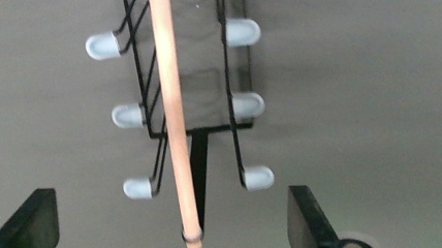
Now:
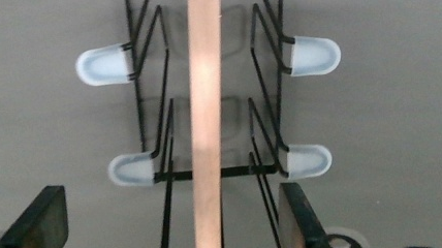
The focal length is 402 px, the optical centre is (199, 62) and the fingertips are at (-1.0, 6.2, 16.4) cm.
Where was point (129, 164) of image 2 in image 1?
[125, 112]
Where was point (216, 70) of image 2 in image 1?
[172, 53]
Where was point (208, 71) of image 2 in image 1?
[167, 54]
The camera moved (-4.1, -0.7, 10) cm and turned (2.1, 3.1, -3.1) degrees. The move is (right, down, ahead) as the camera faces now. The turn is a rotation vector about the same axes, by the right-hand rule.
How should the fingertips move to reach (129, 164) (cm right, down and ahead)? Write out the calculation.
Same point in image 1: (125, 112)
Lens distortion: small
Without the rotation = (125, 112) rotated by (-2.1, -3.1, 3.1) degrees = (99, 123)
Shift in y = 123 - 164 = -41 px
Pixels from centre = 123 - 62 = 61 px
Depth = (focal length × move down - pixels from centre × move ahead) / shift = (402 × (-0.7) - 61 × 10) / (-41) = (-281.4 - 610) / (-41) = -891.4 / (-41) = 21.7 cm
Right of the camera = (x - centre x) × depth / focal length = (129 - 199) × 21.7 / 402 = -3.8 cm
Down from the camera = (y - centre y) × depth / focal length = (164 - 62) × 21.7 / 402 = 5.5 cm
From the fingertips = (right, down, depth) - fingertips = (-3.8, 5.5, 21.7) - (-1.0, 6.2, 16.4) = (-2.8, -0.7, 5.3) cm
Would closing now pinch that exact spot? no
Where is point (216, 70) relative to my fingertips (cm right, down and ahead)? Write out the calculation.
Same point in image 1: (172, 53)
Lens distortion: small
Without the rotation = (172, 53) rotated by (-2.1, -3.1, 3.1) degrees = (150, 66)
Shift in x = 150 - 216 = -66 px
Pixels from centre = 150 - 199 = -49 px
Depth = (focal length × move right - pixels from centre × move ahead) / shift = (402 × (-4.1) - (-49) × 10) / (-66) = (-1648.2 - (-490)) / (-66) = -1158.2 / (-66) = 17.5 cm
Right of the camera = (x - centre x) × depth / focal length = (216 - 199) × 17.5 / 402 = 0.7 cm
Down from the camera = (y - centre y) × depth / focal length = (70 - 62) × 17.5 / 402 = 0.3 cm
From the fingertips = (right, down, depth) - fingertips = (0.7, 0.3, 17.5) - (-1.0, 6.2, 16.4) = (1.7, -5.9, 1.1) cm
Would closing now pinch that exact spot? no
